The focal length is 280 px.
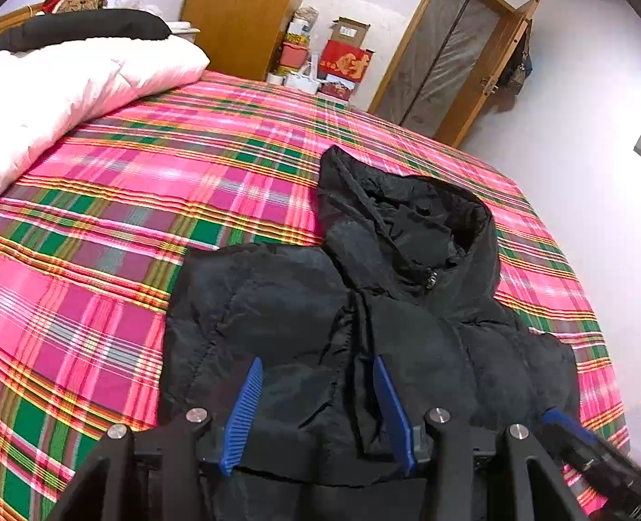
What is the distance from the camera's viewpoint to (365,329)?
0.202 meters

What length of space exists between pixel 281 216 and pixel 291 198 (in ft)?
0.159

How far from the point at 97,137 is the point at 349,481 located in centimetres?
64.8

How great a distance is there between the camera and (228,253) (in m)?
0.216

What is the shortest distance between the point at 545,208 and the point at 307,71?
198.5cm

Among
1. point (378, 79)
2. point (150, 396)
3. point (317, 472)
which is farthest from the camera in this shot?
point (378, 79)

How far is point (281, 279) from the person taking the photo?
0.204m

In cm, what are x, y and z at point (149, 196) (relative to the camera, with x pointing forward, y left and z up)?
(31.6, 22.7, 9.0)

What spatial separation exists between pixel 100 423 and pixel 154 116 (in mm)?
616

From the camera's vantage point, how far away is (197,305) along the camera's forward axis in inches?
7.04

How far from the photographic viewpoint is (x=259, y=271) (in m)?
0.205

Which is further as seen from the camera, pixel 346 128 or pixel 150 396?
pixel 346 128

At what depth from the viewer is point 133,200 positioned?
11.92 inches

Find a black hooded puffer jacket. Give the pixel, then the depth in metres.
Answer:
(365, 339), 0.198 metres

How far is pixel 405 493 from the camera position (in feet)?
0.500

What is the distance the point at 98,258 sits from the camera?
233 millimetres

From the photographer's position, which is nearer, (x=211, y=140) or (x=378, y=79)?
(x=211, y=140)

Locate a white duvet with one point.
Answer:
[46,106]

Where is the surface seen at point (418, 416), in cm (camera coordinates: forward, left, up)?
(7.2, -3.0, -4.7)
